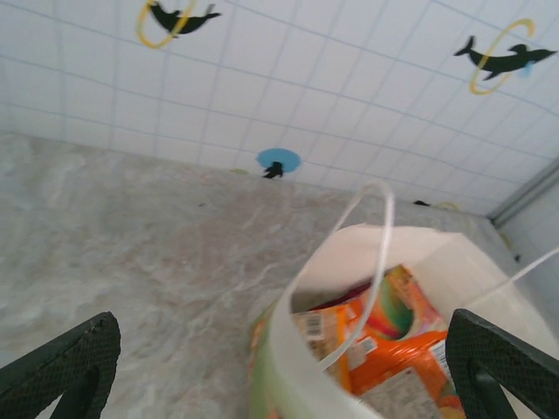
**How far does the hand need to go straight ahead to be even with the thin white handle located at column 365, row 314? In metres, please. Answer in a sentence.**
The along-axis distance from the fingertips to the thin white handle located at column 365, row 314 works out to 0.167 m.

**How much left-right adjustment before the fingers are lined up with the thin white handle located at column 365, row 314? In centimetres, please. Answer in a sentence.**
The lateral move that lines the hand up with the thin white handle located at column 365, row 314 is 7.8 cm to the right.

